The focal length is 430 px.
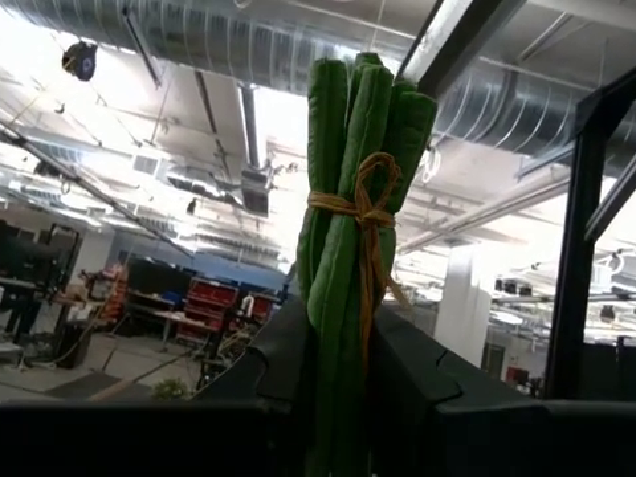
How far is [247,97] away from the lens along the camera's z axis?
3196mm

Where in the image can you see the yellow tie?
(369,249)

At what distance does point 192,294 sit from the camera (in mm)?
5710

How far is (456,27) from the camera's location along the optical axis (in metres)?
1.263

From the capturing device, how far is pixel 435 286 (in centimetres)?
550.3

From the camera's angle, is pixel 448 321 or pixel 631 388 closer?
pixel 631 388

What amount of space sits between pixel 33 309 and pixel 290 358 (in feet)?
19.803

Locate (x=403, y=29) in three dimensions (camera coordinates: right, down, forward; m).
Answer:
(0.436, -1.070, 2.215)

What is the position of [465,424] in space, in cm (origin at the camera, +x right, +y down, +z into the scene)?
(1.7, 2.2, 5.0)

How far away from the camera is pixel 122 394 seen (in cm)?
450.8

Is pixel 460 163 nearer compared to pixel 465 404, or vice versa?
pixel 465 404

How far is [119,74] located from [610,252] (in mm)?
5155

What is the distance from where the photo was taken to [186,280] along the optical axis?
18.856 feet

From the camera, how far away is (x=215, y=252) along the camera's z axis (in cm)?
566.9

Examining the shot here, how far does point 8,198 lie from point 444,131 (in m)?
5.431

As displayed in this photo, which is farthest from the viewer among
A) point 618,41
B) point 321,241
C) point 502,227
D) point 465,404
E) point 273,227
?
point 273,227

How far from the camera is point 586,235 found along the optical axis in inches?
25.72

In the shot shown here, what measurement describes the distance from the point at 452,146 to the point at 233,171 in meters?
2.742
